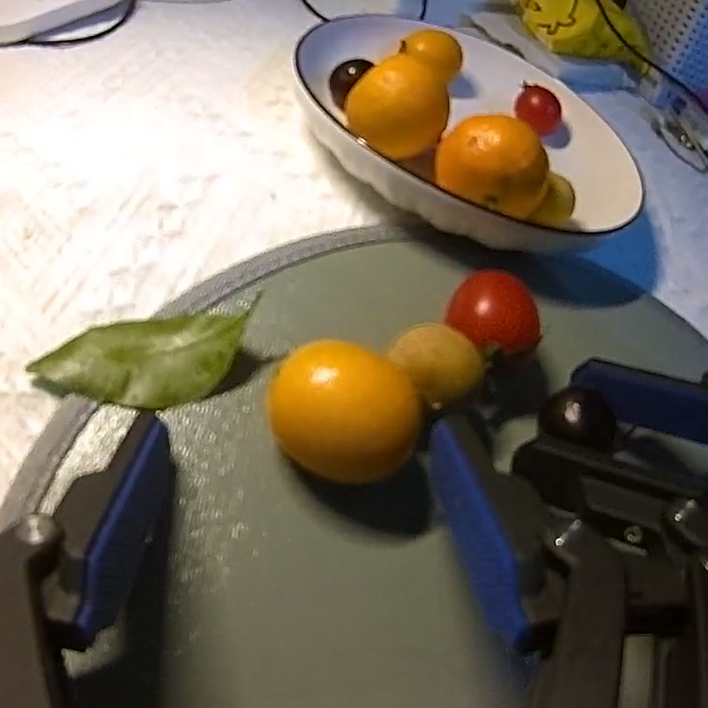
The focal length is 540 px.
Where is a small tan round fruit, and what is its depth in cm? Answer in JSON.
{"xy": [439, 357], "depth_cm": 13.1}
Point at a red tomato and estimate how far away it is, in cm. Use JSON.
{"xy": [492, 310], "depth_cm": 14.4}
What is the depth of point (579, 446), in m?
0.12
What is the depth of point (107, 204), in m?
0.18
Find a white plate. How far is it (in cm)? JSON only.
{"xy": [590, 155], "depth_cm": 24.7}
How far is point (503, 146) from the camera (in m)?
0.17
